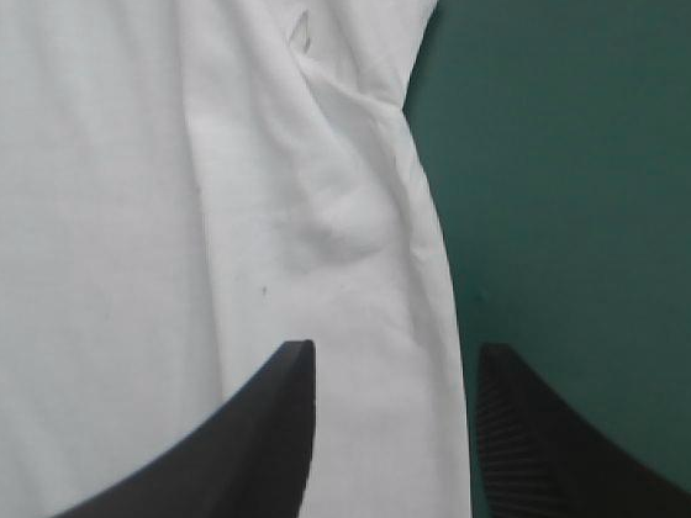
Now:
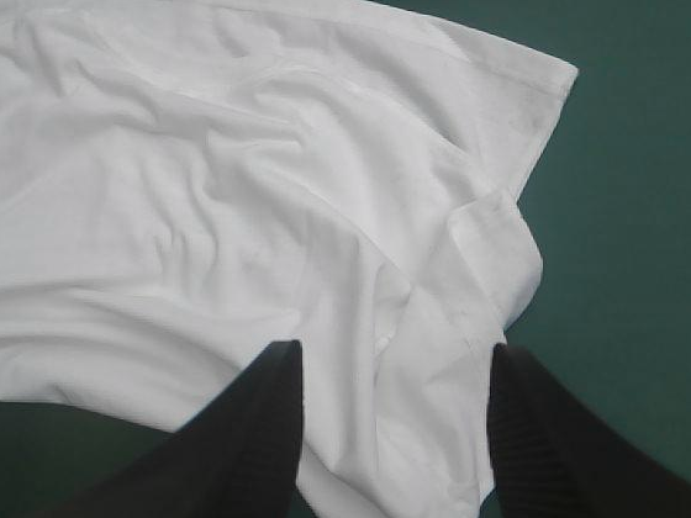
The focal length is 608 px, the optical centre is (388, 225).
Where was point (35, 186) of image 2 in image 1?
out of view
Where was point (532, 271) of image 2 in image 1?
hidden
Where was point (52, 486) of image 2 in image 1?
out of view
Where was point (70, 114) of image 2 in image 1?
out of view
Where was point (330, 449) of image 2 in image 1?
out of view
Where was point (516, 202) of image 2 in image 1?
hidden
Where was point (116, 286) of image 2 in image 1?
out of view
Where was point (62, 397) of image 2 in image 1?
out of view
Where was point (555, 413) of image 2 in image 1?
on the gripper
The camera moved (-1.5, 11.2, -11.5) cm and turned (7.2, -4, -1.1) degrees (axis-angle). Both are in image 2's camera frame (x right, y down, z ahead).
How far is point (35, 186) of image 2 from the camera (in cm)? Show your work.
In image 1: out of view, so can't triangulate
Depth ≈ 41.7 cm
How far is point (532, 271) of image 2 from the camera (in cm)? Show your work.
In image 1: hidden, so can't triangulate
Depth ≈ 34.3 cm
